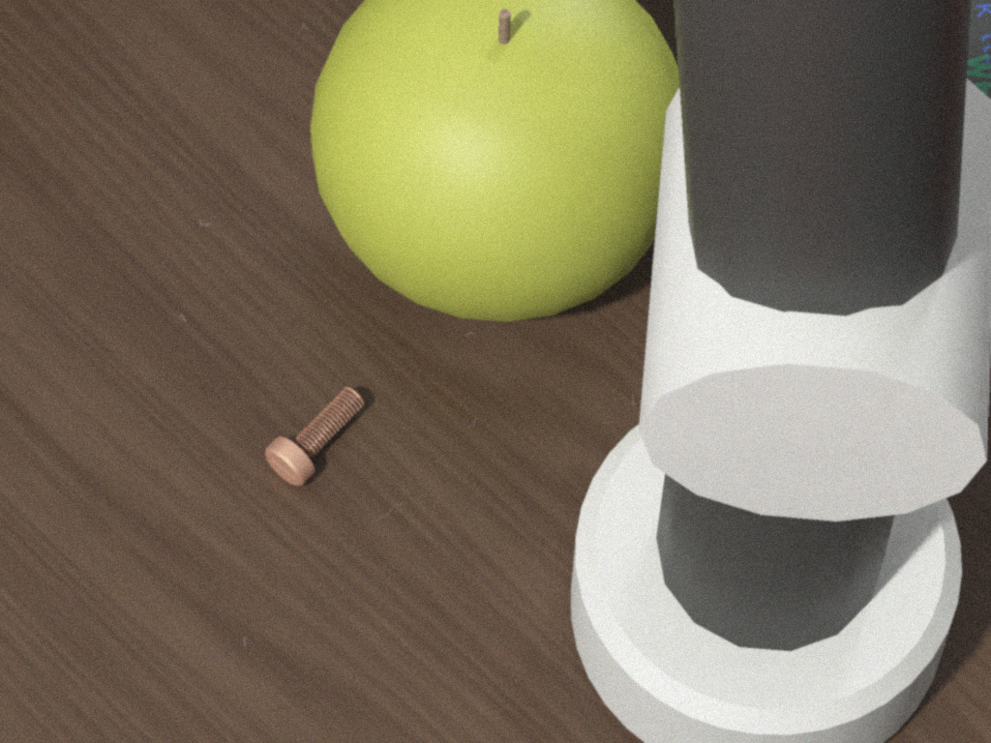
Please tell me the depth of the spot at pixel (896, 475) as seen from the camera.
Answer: Depth: 27.7 inches.
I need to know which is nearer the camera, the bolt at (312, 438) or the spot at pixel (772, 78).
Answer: The nearer one is the spot at pixel (772, 78).
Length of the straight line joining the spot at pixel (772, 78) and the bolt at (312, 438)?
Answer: They're about 10.6 inches apart.
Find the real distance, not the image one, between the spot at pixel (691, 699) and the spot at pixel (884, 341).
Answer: Just about 5.9 inches.
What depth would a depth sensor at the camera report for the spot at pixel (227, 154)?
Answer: It's 35.3 inches away.
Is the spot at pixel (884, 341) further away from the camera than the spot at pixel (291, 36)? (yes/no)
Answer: No.
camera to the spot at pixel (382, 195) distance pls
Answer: Maybe 32.6 inches.
